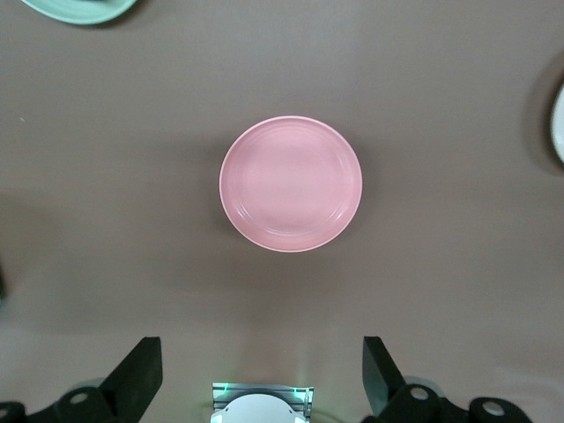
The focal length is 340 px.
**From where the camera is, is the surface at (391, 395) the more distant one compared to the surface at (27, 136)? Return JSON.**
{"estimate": false}

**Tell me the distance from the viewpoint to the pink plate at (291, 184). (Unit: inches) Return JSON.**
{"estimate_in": 19.5}

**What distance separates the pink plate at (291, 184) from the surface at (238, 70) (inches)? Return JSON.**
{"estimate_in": 6.6}

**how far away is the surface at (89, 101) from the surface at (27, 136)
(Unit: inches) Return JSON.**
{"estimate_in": 4.1}

